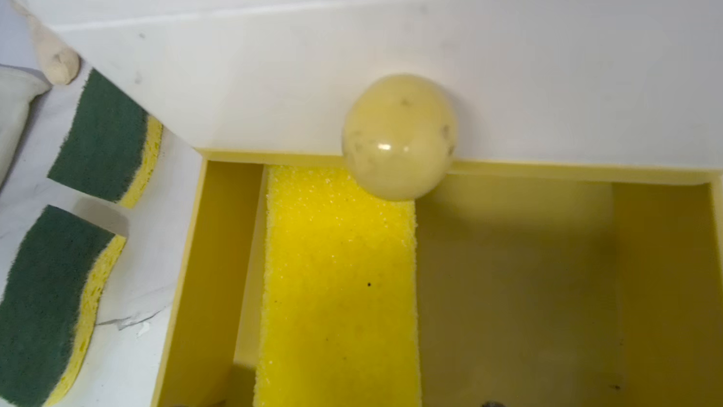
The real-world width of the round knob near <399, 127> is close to 27mm.
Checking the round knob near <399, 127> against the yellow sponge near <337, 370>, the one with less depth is the round knob.
